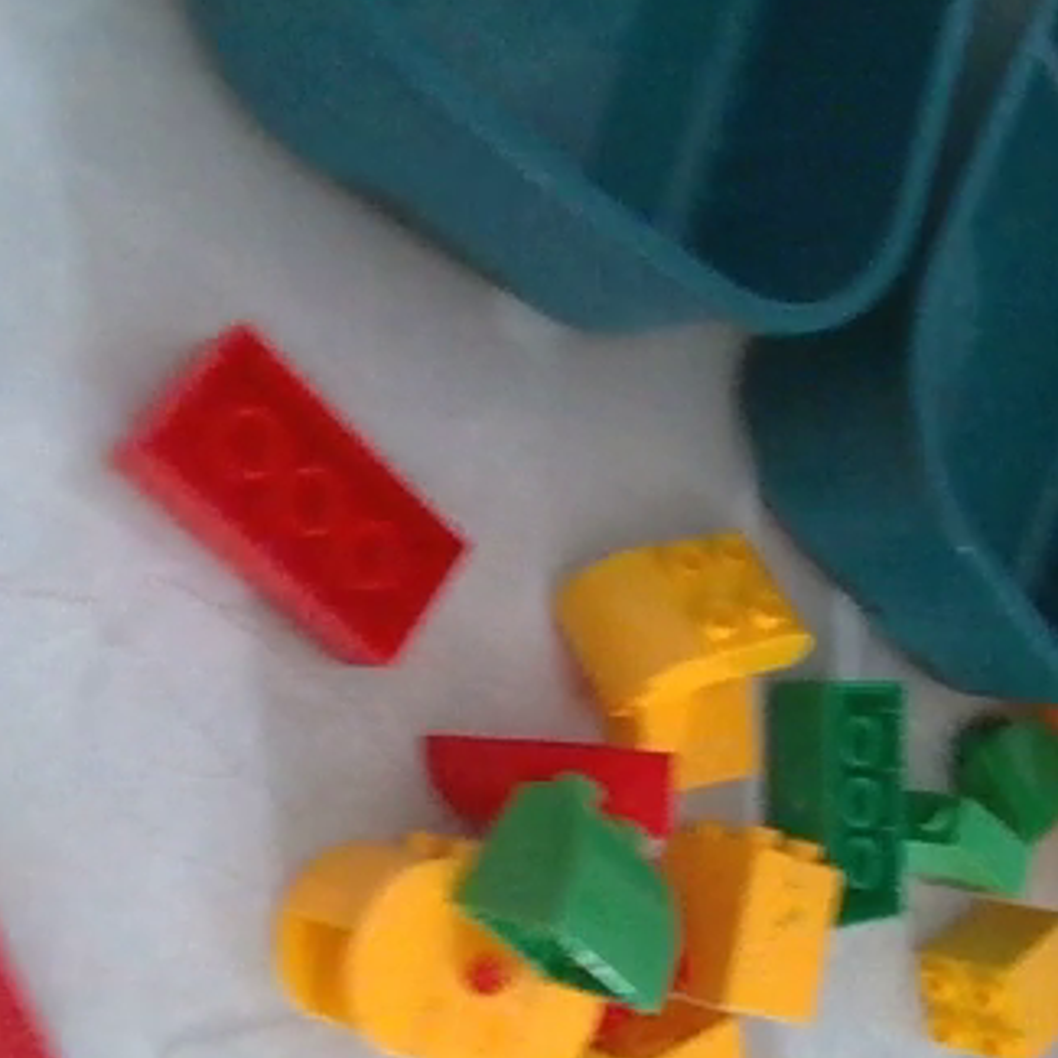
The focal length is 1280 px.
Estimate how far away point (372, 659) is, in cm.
24.9
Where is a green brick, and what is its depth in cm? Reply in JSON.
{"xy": [564, 887], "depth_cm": 22.6}
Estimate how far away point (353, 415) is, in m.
0.27
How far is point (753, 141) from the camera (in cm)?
32.1
